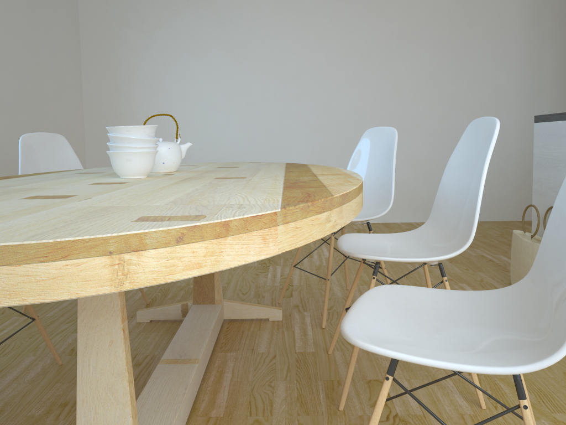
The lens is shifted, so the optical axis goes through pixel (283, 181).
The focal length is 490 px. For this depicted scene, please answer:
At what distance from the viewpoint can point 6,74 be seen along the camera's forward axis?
3.57 m

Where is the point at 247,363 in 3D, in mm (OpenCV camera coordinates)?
(-132, 684, 1845)

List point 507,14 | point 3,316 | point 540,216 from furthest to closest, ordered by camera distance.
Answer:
point 507,14 → point 540,216 → point 3,316

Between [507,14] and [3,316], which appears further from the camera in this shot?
[507,14]

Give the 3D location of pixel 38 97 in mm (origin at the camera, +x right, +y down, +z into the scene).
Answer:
(-2010, -693, 4019)

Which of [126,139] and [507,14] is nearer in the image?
[126,139]

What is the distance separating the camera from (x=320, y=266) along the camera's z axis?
327 cm

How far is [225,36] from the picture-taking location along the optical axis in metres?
4.84

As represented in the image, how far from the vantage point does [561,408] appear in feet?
4.93

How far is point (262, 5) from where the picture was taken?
4.81 metres

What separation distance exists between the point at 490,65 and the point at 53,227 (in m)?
4.98

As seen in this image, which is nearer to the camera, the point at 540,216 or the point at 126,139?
the point at 126,139

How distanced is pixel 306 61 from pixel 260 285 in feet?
8.90

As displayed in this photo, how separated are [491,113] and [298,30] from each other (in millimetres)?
2090

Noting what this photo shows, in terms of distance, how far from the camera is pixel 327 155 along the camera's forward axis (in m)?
4.92

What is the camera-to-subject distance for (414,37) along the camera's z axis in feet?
15.8

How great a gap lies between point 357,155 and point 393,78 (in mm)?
2489

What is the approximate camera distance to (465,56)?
4828mm

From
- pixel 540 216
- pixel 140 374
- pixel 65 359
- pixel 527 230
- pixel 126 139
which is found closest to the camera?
pixel 126 139

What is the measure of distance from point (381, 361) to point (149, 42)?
401 cm

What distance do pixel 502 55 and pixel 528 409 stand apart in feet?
15.3

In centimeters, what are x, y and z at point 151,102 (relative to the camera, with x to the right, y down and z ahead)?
(-132, -79, 490)

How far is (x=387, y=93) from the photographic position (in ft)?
16.0
